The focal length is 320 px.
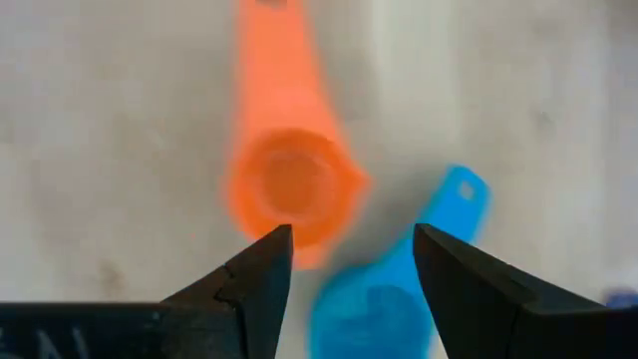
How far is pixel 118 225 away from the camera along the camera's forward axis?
17.2 cm

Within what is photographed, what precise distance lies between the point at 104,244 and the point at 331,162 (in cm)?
13.0

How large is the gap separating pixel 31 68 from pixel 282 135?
123mm

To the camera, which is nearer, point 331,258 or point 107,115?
point 107,115

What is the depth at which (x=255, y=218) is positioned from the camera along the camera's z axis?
0.499 feet

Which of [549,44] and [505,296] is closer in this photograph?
[505,296]

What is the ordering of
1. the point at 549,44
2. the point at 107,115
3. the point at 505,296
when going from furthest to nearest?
the point at 549,44 → the point at 107,115 → the point at 505,296

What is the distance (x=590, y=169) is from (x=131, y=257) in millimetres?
280

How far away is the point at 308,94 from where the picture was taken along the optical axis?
0.171 metres

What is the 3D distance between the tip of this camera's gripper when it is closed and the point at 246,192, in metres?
0.064

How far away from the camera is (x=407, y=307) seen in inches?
6.52

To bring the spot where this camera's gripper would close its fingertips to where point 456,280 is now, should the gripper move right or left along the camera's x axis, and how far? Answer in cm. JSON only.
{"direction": "right", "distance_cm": 2.2}

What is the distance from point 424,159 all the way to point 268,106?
9.2cm

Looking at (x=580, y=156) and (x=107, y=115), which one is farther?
(x=580, y=156)

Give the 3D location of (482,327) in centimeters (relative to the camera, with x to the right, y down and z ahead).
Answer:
(3.4, 3.1, 6.9)

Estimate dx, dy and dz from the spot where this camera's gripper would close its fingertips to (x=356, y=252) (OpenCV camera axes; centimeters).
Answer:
(1.0, 2.4, 8.4)

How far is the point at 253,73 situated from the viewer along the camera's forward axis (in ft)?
0.544

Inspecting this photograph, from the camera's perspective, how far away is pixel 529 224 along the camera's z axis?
206mm

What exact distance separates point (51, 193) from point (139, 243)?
1.93 inches

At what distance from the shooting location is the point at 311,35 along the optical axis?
16.6 centimetres

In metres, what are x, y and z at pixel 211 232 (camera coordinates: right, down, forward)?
(-0.060, 0.028, 0.180)

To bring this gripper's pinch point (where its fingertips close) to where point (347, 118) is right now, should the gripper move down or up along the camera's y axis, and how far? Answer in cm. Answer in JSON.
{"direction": "up", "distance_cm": 5.3}

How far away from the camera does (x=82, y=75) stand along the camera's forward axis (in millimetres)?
156

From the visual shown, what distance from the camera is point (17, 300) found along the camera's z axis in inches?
6.79

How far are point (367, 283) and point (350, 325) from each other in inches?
1.01

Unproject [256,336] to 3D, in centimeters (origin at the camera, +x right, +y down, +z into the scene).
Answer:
(-1.4, 3.3, 6.9)

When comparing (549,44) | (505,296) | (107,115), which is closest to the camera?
(505,296)
